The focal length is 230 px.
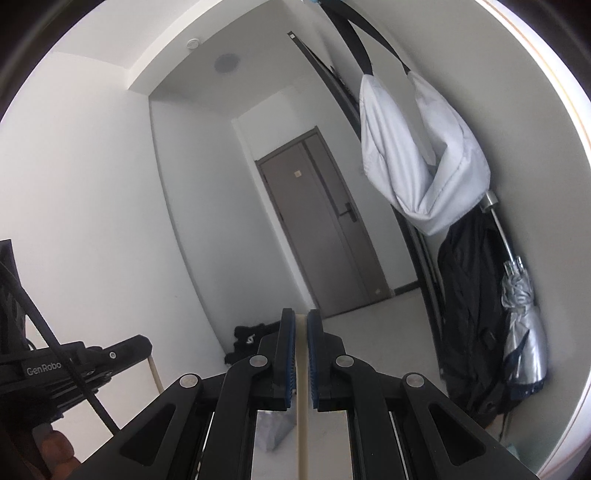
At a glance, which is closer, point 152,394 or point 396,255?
point 152,394

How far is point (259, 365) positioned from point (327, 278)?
2450 mm

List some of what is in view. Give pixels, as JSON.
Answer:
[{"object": "wooden stick", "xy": [155, 373]}, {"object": "folded umbrella", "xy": [524, 317]}]

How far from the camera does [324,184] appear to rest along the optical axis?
2330mm

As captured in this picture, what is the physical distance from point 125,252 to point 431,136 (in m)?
1.25

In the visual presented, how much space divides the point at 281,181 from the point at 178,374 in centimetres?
217.4

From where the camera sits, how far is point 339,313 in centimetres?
251.0

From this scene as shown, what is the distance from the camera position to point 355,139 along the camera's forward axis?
2115 millimetres

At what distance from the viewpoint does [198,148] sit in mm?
1737

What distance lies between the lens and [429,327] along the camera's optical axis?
1329 millimetres

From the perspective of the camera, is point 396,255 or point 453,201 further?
point 396,255

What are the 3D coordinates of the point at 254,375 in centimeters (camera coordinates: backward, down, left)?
(-7.3, 4.3, 1.7)

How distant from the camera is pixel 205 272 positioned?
4.556 feet

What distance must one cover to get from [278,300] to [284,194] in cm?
118.6

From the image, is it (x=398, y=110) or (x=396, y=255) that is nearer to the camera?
(x=398, y=110)

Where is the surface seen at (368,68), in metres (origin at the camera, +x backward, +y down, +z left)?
(-0.325, -0.375, -0.132)

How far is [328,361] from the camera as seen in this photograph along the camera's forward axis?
8.3 centimetres

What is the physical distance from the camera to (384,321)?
5.859 feet
